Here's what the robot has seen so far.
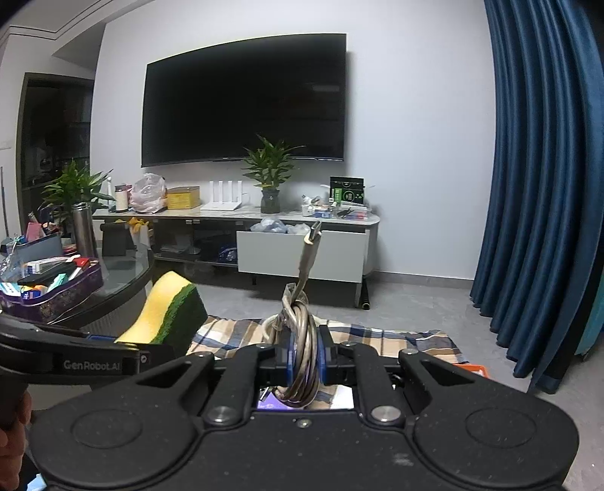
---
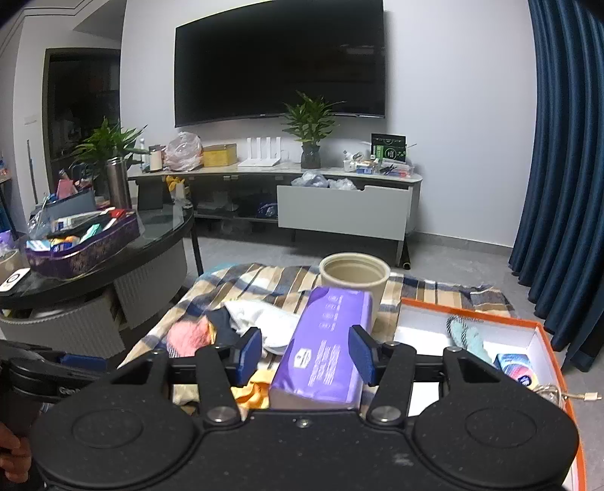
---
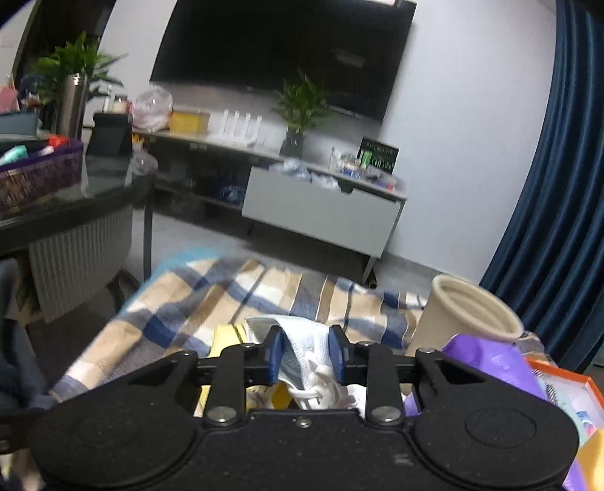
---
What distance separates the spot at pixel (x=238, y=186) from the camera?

Roughly 4.0 feet.

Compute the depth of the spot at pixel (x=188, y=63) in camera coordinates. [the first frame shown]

Maybe 4.6 feet.

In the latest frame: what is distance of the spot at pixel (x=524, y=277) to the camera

3.5 feet, roughly.

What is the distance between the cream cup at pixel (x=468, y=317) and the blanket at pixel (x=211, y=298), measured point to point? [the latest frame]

Somewhere around 0.7 feet.

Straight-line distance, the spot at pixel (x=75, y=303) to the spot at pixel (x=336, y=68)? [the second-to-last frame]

Looks like 5.1 feet.

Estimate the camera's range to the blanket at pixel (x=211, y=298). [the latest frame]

The depth is 0.8 feet.

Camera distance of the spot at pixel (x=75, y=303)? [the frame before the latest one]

Roughly 1.3 feet.

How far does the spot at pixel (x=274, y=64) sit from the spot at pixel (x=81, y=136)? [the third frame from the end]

Straight line: 7.5 feet.

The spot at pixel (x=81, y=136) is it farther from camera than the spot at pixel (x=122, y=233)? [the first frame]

Yes

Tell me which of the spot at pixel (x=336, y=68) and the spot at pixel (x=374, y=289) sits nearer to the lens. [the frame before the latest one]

It looks like the spot at pixel (x=374, y=289) is nearer.

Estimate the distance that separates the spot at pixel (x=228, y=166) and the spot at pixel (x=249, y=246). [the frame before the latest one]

Roughly 1.6 feet.

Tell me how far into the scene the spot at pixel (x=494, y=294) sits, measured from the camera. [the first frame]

The camera is 4.0 feet from the spot at pixel (x=494, y=294).

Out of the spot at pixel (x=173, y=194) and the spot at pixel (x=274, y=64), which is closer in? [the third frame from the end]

The spot at pixel (x=274, y=64) is nearer.

